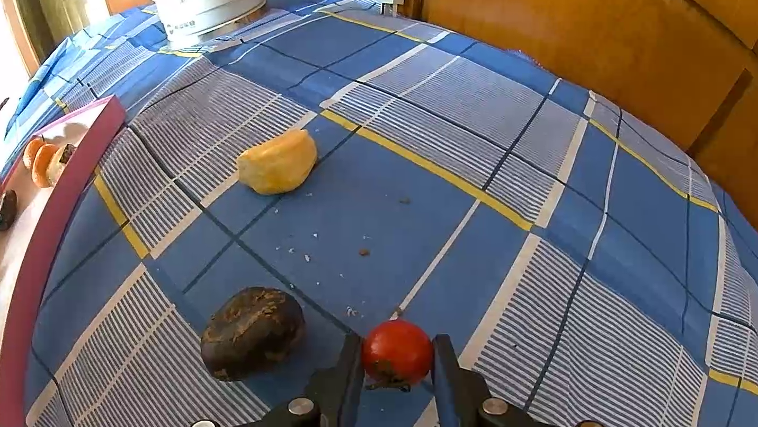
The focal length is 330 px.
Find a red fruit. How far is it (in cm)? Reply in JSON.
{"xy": [396, 349], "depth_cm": 10.8}
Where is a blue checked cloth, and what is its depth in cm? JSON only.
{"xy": [525, 220], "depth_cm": 18.3}
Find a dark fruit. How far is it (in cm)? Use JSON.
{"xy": [255, 330], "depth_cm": 10.9}
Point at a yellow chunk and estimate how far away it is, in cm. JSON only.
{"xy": [278, 165], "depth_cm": 16.3}
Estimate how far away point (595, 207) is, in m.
0.193
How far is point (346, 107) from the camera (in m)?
0.223
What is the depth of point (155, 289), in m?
0.145
